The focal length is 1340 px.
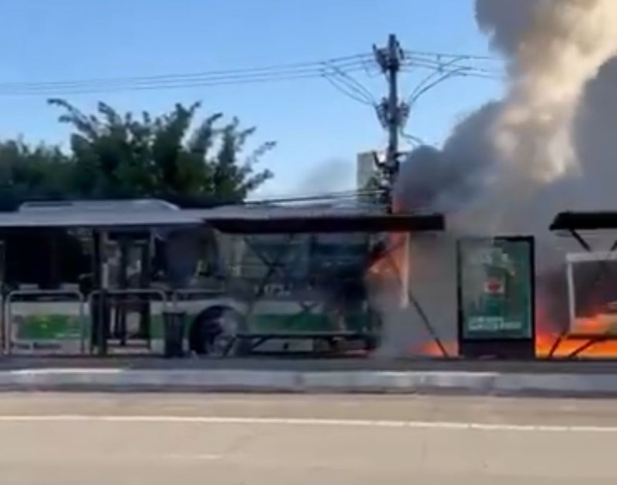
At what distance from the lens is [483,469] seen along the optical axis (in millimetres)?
9875

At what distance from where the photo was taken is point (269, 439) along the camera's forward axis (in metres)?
12.0

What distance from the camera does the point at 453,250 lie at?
2152cm

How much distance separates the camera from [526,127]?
96.7ft

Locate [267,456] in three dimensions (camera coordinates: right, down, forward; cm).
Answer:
(-33, 172, 1078)

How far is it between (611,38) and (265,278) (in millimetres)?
12915

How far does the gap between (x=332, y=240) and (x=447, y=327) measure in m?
2.27

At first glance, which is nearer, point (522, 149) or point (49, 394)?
point (49, 394)

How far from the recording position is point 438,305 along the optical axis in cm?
2131

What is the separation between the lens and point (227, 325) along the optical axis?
72.2 feet

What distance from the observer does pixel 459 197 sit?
2772cm

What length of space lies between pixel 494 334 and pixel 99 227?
732 cm

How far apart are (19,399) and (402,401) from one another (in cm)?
471

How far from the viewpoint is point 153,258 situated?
914 inches

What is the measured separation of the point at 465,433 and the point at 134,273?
1187 cm

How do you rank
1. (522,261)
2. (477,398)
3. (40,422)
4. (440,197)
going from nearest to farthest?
(40,422) < (477,398) < (522,261) < (440,197)

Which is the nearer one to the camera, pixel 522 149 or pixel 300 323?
pixel 300 323

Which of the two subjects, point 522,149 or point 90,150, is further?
point 90,150

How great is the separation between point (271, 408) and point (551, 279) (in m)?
9.38

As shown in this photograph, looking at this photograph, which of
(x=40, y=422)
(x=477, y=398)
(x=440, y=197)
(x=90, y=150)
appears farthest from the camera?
(x=90, y=150)

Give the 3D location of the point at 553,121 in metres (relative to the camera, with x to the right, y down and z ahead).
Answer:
(5.46, -2.70, 29.80)

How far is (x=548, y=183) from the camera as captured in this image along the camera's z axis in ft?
92.6

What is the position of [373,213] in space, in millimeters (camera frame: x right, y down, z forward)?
(1116, -489, 22891)
